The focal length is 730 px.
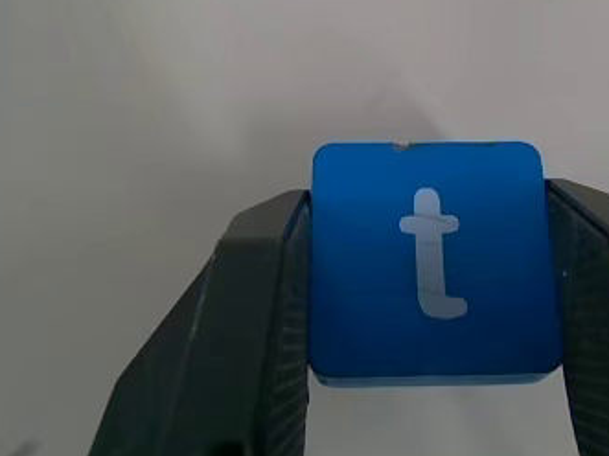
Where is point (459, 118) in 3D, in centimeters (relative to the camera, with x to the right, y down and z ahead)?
(3.1, -2.2, 14.1)

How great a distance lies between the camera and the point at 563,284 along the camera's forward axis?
3.38 inches

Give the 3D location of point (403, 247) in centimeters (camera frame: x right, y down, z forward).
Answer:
(1.3, 0.2, 9.3)

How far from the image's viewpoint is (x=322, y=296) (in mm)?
93

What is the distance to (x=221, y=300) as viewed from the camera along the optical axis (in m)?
0.071

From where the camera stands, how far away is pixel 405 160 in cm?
9.5

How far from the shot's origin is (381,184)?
0.314ft

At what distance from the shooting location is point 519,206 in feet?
0.303

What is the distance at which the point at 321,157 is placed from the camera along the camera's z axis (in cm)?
9.8

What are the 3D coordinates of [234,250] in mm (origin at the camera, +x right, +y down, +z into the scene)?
(-7, 2, 76)

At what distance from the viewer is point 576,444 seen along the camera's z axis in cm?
9.0

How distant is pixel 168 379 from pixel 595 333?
0.140 ft

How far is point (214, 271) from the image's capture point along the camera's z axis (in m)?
0.074

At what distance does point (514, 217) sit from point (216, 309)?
1.66 inches
